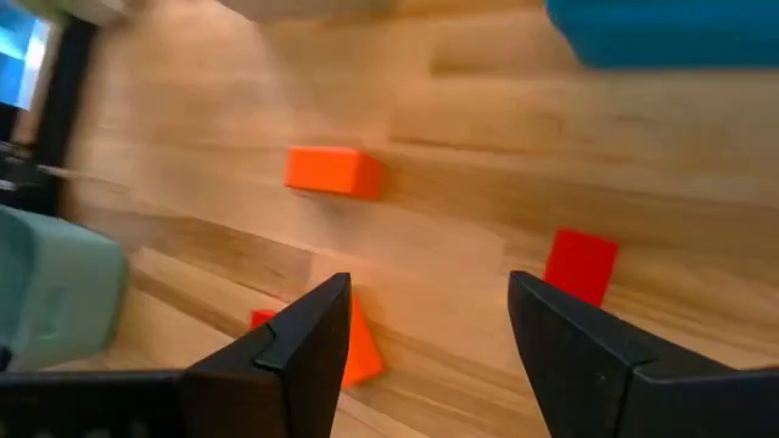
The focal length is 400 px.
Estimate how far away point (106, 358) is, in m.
0.415
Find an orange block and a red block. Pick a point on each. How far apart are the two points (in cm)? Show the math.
Orange block: at (338, 170), depth ≈ 25.7 cm
Red block: at (579, 263), depth ≈ 20.9 cm
Gap across the image ≈ 14.6 cm
Depth gap = 25.7 - 20.9 = 4.8 cm
Distance = sqrt(gap across the image^2 + depth gap^2) = sqrt(14.6^2 + 4.8^2) = 15.4 cm
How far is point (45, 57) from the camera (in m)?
0.522
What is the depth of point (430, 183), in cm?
26.0
